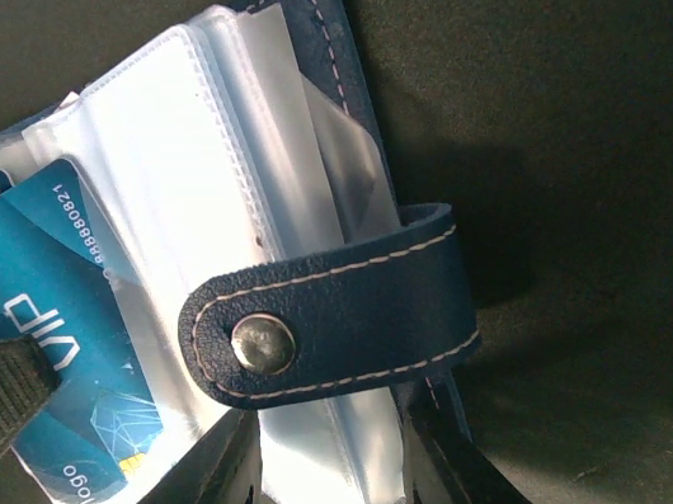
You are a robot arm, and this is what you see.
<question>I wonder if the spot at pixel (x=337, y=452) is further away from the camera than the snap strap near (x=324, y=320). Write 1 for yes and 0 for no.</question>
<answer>1</answer>
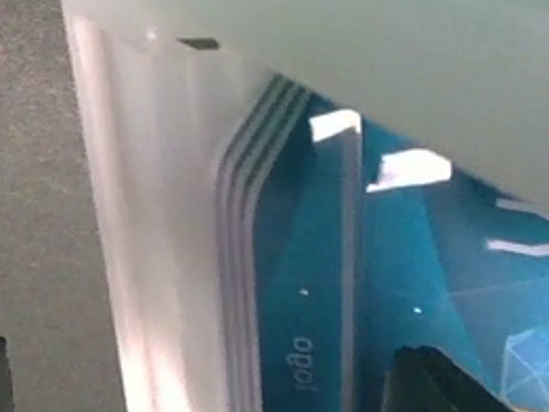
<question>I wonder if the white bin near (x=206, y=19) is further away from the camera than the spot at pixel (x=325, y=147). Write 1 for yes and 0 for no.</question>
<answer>0</answer>
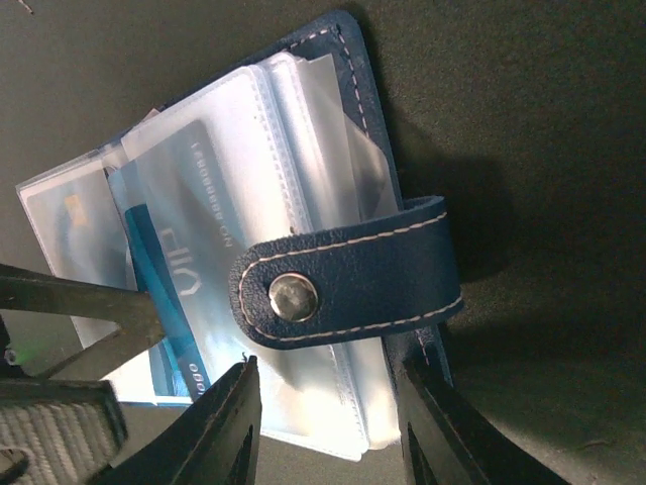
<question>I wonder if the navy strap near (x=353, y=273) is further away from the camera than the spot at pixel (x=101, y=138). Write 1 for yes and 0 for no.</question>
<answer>0</answer>
